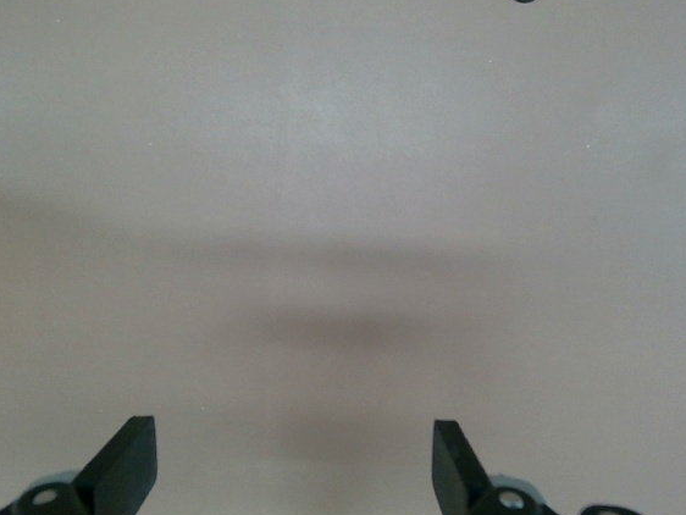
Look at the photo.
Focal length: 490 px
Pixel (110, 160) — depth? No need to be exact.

54 cm

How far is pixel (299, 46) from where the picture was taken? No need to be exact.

52 cm

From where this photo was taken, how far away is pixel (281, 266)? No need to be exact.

57 cm

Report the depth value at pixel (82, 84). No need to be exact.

53 cm

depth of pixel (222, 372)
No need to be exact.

59 cm

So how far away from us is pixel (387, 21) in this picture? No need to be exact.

52 cm

